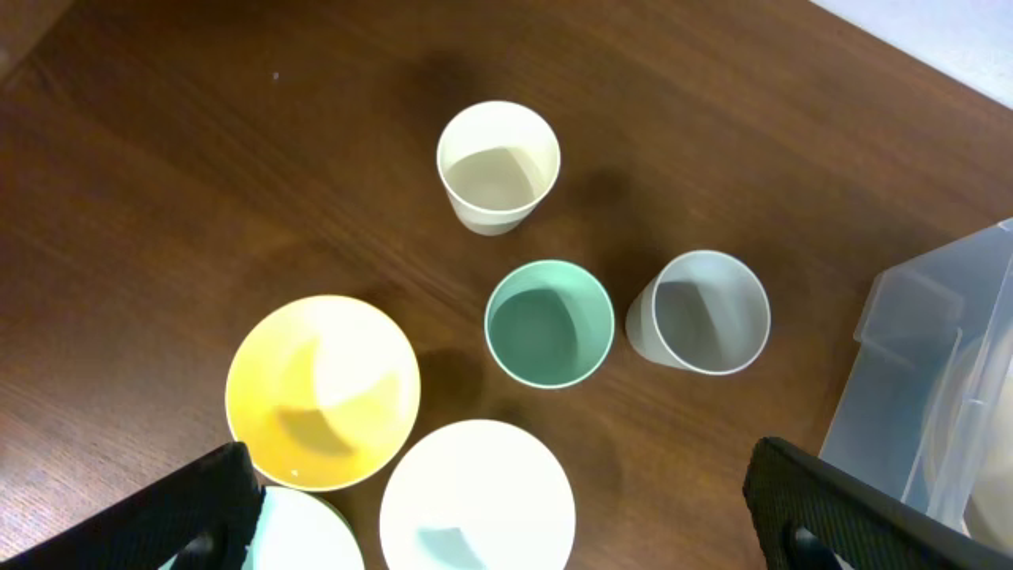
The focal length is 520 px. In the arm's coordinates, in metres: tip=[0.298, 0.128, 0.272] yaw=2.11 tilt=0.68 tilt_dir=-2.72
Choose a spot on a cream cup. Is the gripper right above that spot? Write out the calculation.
Cream cup: at (499, 163)
Going straight down, the gripper lands at: (471, 420)
Error right in the image ≈ 0.017 m
Error up in the image ≈ 0.187 m
Image right, in the arm's axes = (cos(yaw), sin(yaw)) = (cos(2.11), sin(2.11)) = (-0.513, 0.858)
Image up, in the arm's axes = (-sin(yaw), cos(yaw)) = (-0.858, -0.513)
Move = error right × image right + error up × image up = 0.017 × (-0.513, 0.858) + 0.187 × (-0.858, -0.513) = (-0.169, -0.081) m
Goal = tip + move = (0.298, 0.128) + (-0.169, -0.081) = (0.129, 0.047) m
Length of the move = √((-0.169)² + (-0.081)²) = 0.187 m
Lined up (within 0.02 m)? 0.187 ≥ 0.02, so no
